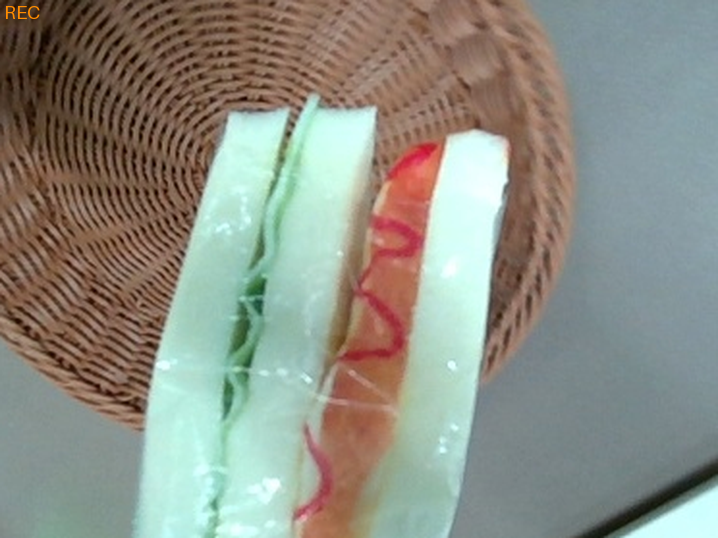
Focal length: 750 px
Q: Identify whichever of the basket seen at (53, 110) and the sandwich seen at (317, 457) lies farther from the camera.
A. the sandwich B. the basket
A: B. the basket
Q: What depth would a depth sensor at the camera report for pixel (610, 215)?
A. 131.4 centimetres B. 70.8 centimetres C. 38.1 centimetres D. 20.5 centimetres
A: C. 38.1 centimetres
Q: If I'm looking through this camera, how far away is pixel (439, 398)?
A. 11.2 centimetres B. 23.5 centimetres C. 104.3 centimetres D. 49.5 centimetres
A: A. 11.2 centimetres
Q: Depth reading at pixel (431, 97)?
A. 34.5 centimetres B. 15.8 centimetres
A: A. 34.5 centimetres
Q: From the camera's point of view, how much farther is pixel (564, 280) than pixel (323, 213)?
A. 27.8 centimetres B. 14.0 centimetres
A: A. 27.8 centimetres
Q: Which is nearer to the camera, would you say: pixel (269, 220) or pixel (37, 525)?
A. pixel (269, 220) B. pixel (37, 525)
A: A. pixel (269, 220)
